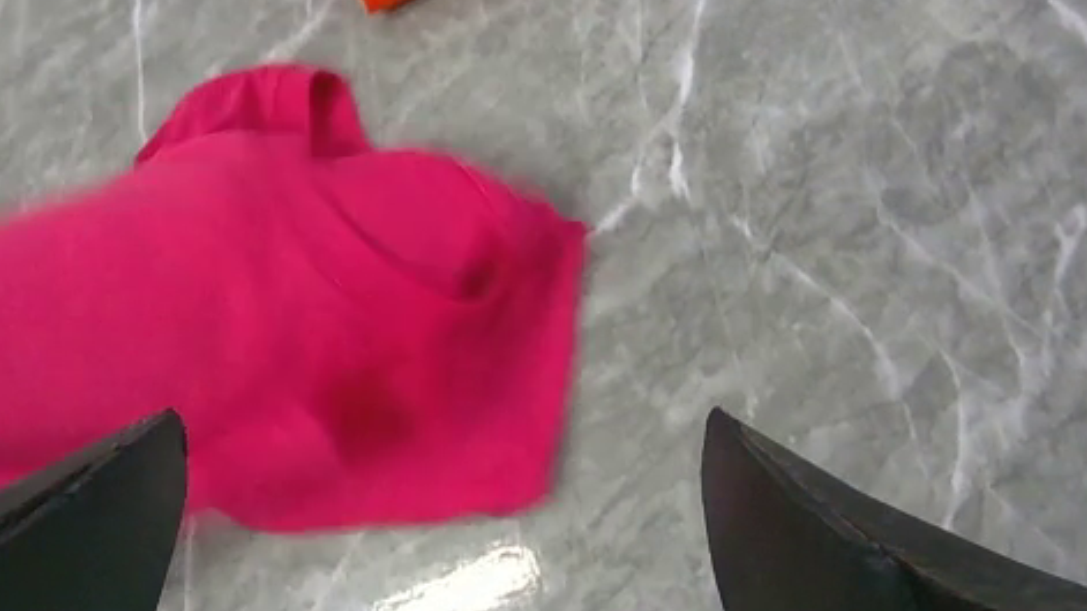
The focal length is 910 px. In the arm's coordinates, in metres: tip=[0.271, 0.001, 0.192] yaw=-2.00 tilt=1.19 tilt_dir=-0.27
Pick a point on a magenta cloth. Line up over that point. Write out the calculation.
Magenta cloth: at (347, 310)
Where the gripper would land: (652, 519)
Offset right in the picture ≈ -0.100 m
Offset up in the picture ≈ 0.075 m
Picture right, in the arm's axes = (cos(yaw), sin(yaw)) = (cos(-2.00), sin(-2.00)) = (-0.416, -0.909)
Picture up, in the arm's axes = (-sin(yaw), cos(yaw)) = (0.909, -0.416)
Move = offset right * picture right + offset up * picture up = -0.100 * (-0.416, -0.909) + 0.075 * (0.909, -0.416) = (0.110, 0.060) m
Goal = tip + move = (0.271, 0.001) + (0.110, 0.060) = (0.381, 0.061) m
Length of the move = sqrt(0.110^2 + 0.060^2) = 0.125 m
Lined up before the move (within 0.02 m)? 0.125 >= 0.02, so no
